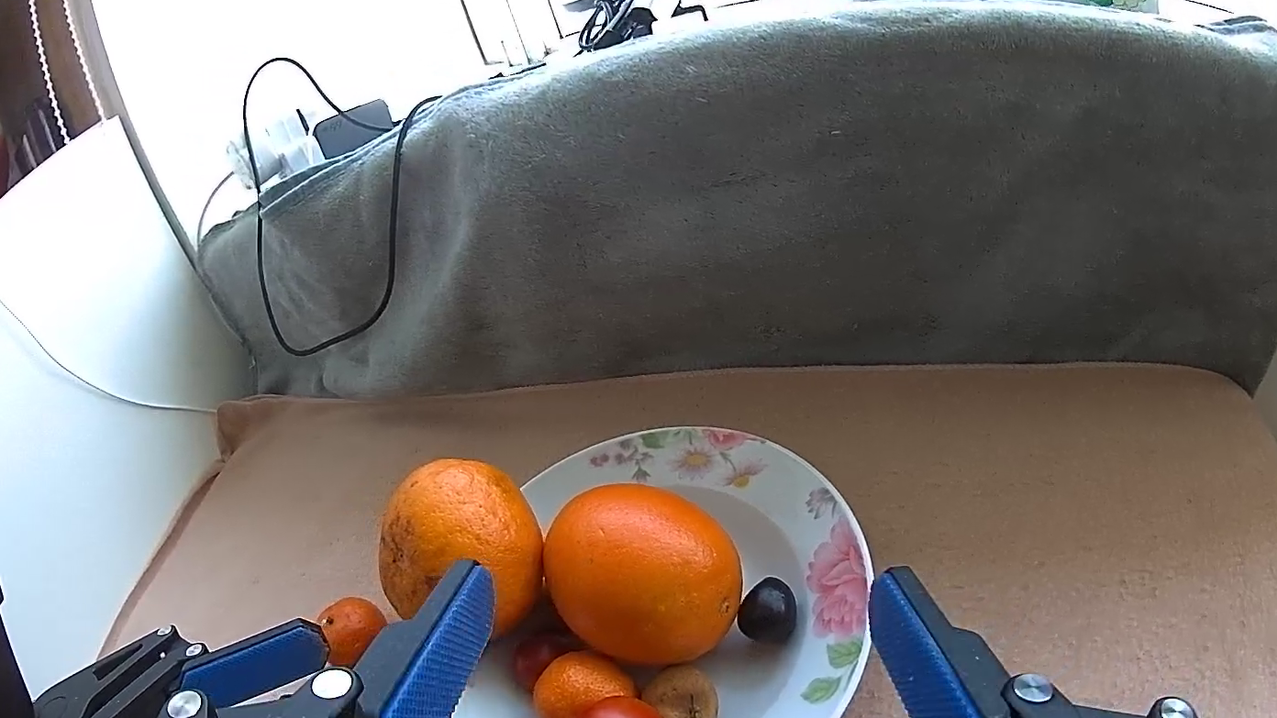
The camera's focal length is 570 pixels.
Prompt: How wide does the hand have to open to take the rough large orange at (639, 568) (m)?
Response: Roughly 0.067m.

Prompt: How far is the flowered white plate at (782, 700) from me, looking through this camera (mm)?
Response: Depth: 169mm.

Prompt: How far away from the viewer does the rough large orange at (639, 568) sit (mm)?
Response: About 173mm from the camera.

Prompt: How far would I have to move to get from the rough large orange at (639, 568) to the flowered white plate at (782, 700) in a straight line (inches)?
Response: 2.6in or so.

